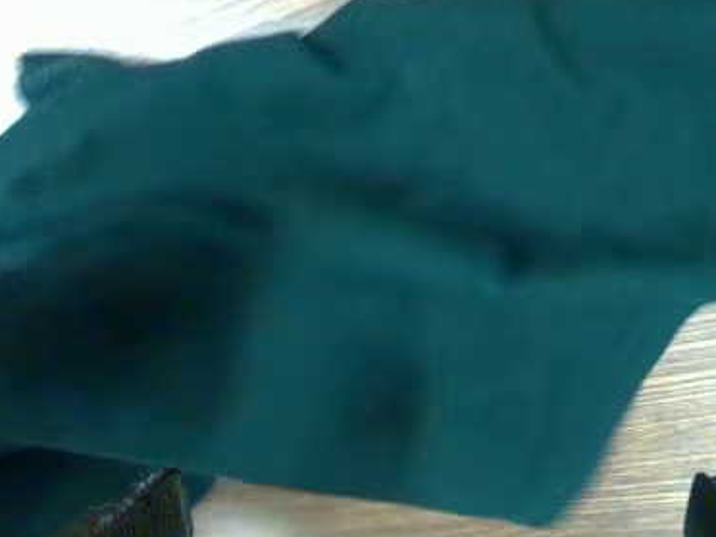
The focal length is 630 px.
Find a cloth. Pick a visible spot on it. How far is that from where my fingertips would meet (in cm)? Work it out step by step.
Where the fingertips would meet: at (451, 502), depth ≈ 9.5 cm
Cloth: at (318, 262), depth ≈ 27.3 cm
Ahead = object depth − fingertip depth = 27.3 − 9.5 = 17.8 cm
Right of the fingertips ≈ -5.8 cm
Down from the fingertips ≈ -3.9 cm
Straight-line distance = √(ahead² + right² + down²) = √(17.8² + (-5.8)² + (-3.9)²) = 19.1 cm
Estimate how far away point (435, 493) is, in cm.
27.9
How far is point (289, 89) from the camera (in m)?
0.265
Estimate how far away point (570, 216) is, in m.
0.249
